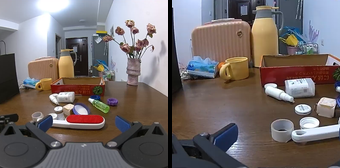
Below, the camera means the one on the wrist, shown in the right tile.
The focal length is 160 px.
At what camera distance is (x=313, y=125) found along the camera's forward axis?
29.9 centimetres

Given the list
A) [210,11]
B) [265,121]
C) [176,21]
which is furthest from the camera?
[210,11]

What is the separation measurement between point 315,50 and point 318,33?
28.0 centimetres

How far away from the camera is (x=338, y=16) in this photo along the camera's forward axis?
1494 millimetres

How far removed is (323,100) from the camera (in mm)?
361

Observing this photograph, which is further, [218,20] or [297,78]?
[218,20]

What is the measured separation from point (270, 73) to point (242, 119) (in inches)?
8.46

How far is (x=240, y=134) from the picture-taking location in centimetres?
32.2

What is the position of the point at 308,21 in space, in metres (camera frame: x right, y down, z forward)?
(0.927, -1.165, 2.660)

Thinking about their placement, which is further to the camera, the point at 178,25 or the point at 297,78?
the point at 178,25

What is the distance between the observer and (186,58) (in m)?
2.931

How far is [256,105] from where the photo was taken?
0.434m

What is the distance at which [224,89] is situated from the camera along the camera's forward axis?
569 millimetres

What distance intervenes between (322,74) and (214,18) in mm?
3747

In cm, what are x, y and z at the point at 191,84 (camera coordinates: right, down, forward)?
(-27.6, 0.3, 64.4)

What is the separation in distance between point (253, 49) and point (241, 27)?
5.19 inches

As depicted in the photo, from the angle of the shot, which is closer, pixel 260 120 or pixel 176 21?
pixel 260 120

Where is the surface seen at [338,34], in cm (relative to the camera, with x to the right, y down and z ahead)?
(90.1, -57.3, 155.7)

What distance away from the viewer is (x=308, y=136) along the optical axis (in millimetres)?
264

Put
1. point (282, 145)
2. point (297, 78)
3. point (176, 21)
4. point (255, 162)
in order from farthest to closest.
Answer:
point (176, 21) > point (297, 78) > point (282, 145) > point (255, 162)

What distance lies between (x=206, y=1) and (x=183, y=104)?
3086mm

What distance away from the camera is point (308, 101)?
0.428 meters

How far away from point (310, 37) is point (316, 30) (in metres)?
0.340
